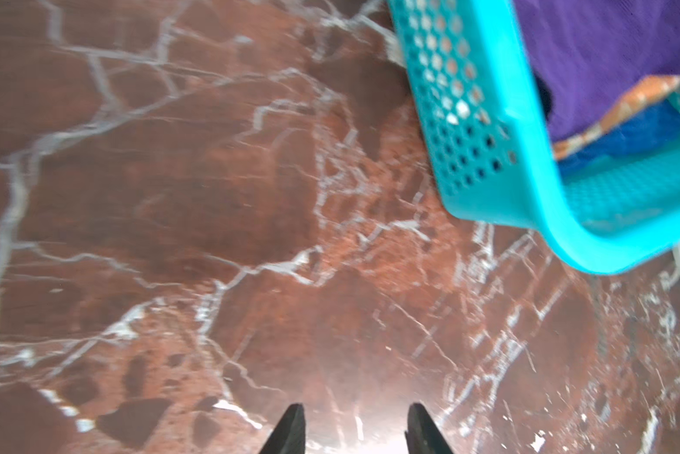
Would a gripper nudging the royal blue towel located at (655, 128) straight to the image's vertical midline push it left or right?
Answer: left
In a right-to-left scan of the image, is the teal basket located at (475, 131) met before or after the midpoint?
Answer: before
